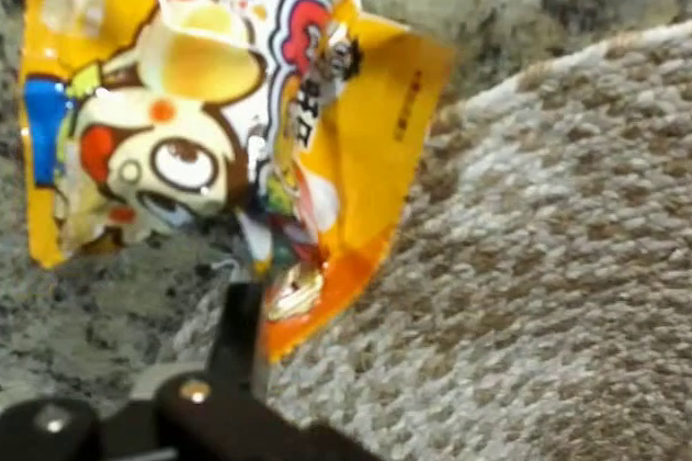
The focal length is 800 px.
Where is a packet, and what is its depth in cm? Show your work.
Pixel: (226, 97)
Edge pixels: (24, 30), (408, 186)
Apparent size = sqrt((408 - 24)**2 + (186 - 30)**2) = 414 px
True size ~ 8.8 cm
Depth = focal length * true size / apparent size = 800 * 8.8 / 414 = 17.0 cm
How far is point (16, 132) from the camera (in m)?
0.190
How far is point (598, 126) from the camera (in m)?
0.225
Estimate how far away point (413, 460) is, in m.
0.283
